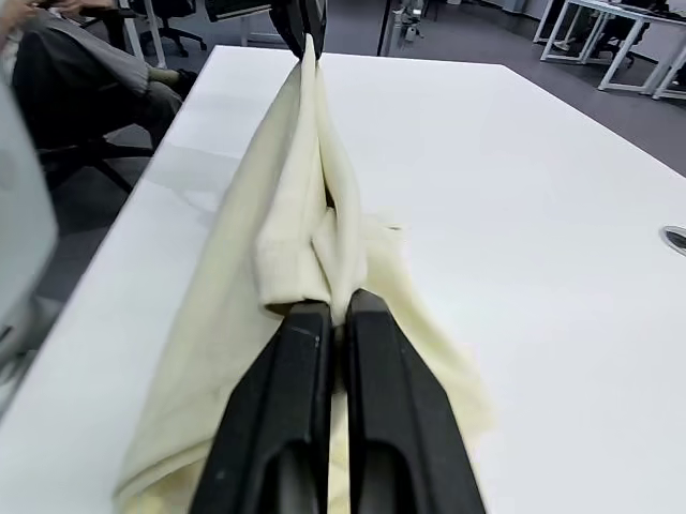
depth to point (569, 497)	6.5 inches
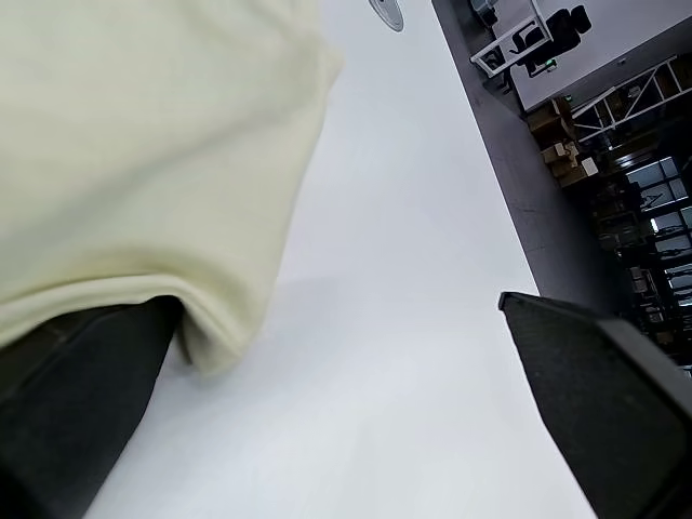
depth to point (100, 421)	2.4 inches
